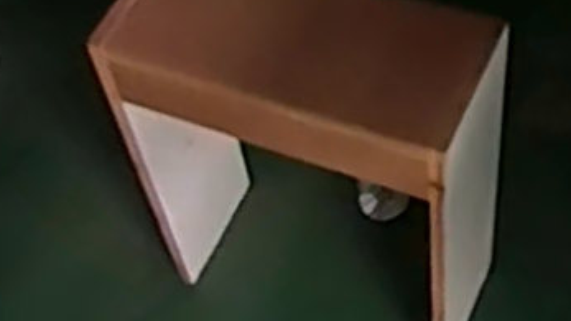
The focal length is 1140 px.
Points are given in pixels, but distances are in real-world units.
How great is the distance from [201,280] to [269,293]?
11.5 cm

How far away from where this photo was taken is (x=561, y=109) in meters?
2.036

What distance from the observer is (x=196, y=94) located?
1364mm

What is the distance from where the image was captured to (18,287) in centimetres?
194.4

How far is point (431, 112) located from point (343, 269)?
64.9cm

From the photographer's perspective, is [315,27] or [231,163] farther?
[231,163]

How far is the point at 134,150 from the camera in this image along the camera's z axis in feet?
4.930

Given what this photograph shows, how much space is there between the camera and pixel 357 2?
1.367 metres

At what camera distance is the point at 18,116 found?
2167mm

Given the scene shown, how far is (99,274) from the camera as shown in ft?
6.240

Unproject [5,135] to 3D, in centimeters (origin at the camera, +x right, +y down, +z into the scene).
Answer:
(-51.7, -4.5, 216.4)

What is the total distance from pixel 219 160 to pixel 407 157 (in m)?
0.581

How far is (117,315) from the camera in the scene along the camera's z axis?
1859mm

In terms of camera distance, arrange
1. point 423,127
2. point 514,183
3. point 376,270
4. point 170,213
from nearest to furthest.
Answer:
1. point 423,127
2. point 170,213
3. point 376,270
4. point 514,183

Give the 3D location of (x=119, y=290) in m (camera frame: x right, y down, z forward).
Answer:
(-0.272, 0.214, 1.886)

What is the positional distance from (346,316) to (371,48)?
2.022 feet

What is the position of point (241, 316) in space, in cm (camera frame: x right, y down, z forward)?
(-7.2, 25.4, 184.6)

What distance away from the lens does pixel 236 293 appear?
6.140 feet

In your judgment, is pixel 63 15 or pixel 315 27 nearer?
pixel 315 27

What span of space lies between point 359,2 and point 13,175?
977 mm

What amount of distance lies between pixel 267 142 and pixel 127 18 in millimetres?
219

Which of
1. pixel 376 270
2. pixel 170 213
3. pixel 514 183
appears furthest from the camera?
pixel 514 183
